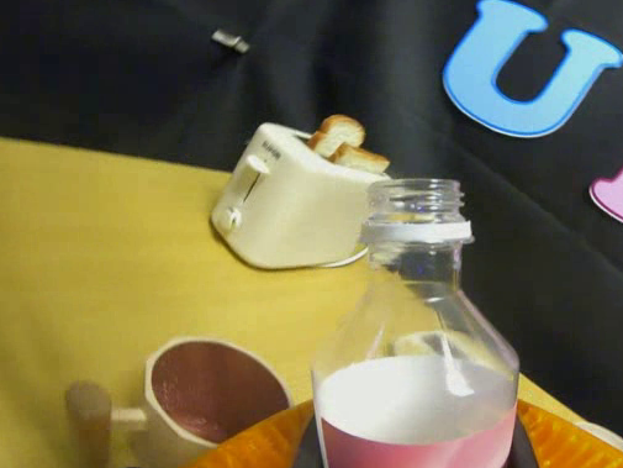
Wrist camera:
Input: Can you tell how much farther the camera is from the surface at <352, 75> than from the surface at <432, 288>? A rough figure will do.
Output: 77 cm
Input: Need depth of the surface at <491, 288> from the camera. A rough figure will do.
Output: 67 cm
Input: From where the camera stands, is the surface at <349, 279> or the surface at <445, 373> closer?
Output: the surface at <445, 373>
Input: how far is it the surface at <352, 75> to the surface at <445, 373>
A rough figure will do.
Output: 91 cm
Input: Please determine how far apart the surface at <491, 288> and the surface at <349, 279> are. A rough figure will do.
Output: 29 cm
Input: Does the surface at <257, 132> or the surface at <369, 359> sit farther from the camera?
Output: the surface at <257, 132>
